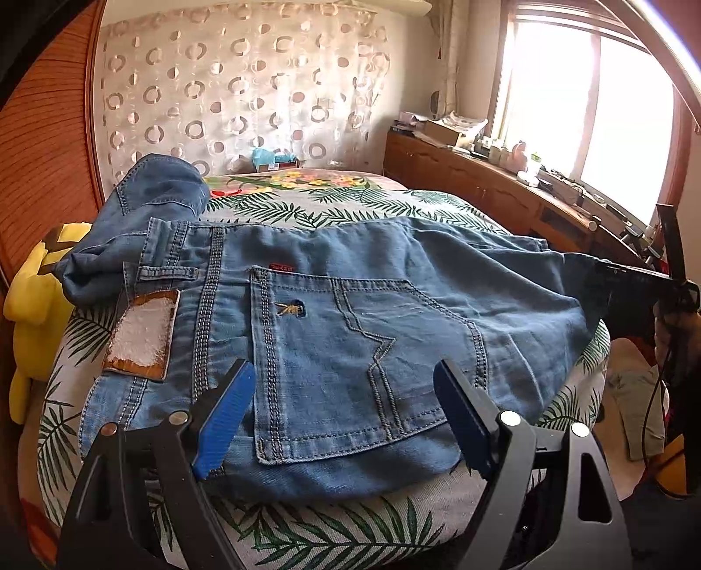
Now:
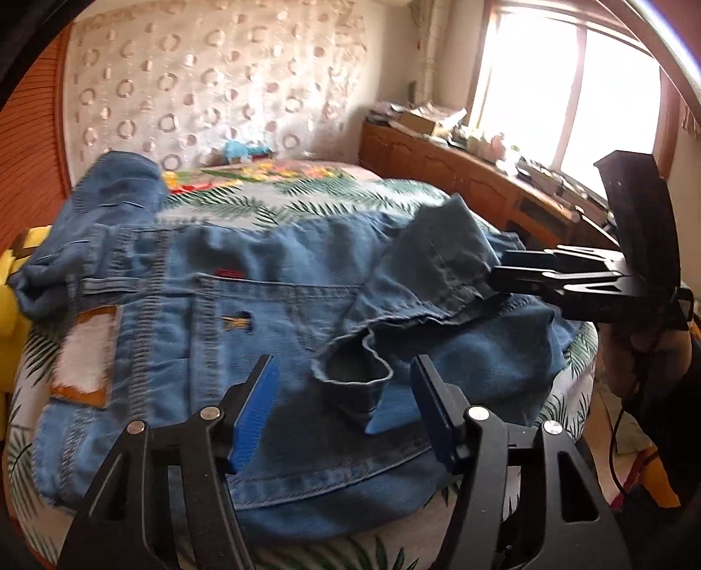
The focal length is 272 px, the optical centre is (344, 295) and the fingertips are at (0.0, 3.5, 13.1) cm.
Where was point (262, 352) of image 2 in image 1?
[312, 334]
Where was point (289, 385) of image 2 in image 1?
[339, 360]
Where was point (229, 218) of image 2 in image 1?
[270, 221]
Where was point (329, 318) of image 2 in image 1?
[370, 305]
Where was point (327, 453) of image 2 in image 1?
[371, 416]
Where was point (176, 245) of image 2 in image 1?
[231, 241]
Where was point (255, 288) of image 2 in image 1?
[305, 280]
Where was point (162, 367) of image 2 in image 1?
[222, 343]
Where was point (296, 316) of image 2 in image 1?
[342, 304]
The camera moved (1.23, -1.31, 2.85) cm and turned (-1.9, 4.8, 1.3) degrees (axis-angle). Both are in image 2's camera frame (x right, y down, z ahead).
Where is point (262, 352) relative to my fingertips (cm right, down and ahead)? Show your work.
Same point in image 1: (312, 334)
Lens distortion: too large to triangulate
Estimated depth ~ 15.0 cm
Right of the camera ~ -4.7 cm
Down from the camera ~ 3.3 cm
Offset = (right, down, depth) - fingertips = (-4.7, 3.3, 15.0) - (0.0, 3.5, 13.1) = (-4.7, -0.2, 1.9) cm
Would the fingertips close on that exact spot? no
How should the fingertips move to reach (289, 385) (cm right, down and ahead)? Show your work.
Same point in image 1: (339, 360)
Lens distortion: too large to triangulate
Estimated depth ~ 13.6 cm
Right of the camera ~ -2.9 cm
Down from the camera ~ 4.8 cm
Offset = (right, down, depth) - fingertips = (-2.9, 4.8, 13.6) - (0.0, 3.5, 13.1) = (-2.9, 1.3, 0.5) cm
Would the fingertips close on that exact spot? maybe
